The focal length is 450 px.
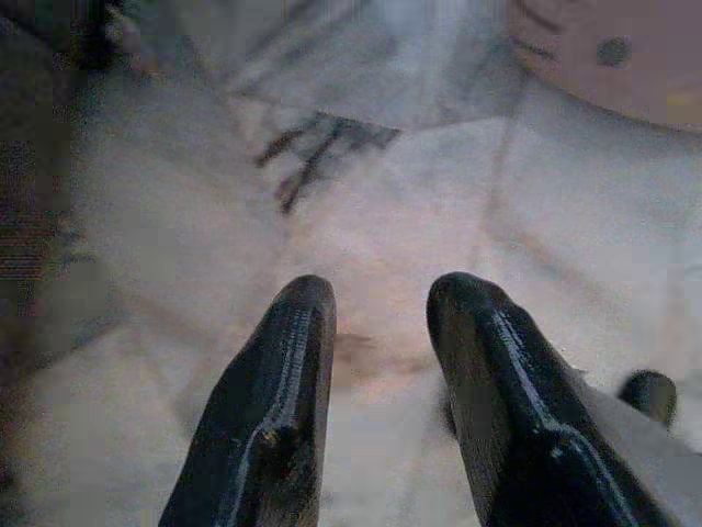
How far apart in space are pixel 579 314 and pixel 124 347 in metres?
0.710

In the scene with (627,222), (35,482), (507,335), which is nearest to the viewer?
(507,335)

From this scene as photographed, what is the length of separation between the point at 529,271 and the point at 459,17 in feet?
1.235

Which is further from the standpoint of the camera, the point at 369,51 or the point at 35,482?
the point at 35,482

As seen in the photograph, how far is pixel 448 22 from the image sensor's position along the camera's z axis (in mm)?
637

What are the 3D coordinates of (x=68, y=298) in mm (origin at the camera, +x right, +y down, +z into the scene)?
(-514, 63, 799)

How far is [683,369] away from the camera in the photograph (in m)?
0.610

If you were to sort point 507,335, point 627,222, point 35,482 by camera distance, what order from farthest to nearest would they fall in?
point 35,482 > point 627,222 > point 507,335

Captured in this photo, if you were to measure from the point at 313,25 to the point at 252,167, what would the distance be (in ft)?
0.740

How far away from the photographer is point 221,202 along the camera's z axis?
66.9 cm

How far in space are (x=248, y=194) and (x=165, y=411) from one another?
0.372 metres

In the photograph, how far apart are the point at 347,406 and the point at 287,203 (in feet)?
1.001

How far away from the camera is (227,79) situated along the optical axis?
0.666 metres

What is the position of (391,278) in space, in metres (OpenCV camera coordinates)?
(0.052, 0.022, 0.638)

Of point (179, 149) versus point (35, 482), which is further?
point (35, 482)

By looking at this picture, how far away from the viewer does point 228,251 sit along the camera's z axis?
2.183ft

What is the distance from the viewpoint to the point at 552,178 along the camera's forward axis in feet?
2.038

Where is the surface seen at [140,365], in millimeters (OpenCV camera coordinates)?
(-349, 167, 727)

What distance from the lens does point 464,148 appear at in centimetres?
63.0

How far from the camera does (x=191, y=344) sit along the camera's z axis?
0.683 meters

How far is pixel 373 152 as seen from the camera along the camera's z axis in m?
0.640

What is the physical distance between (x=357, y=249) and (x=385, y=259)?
4.3 cm
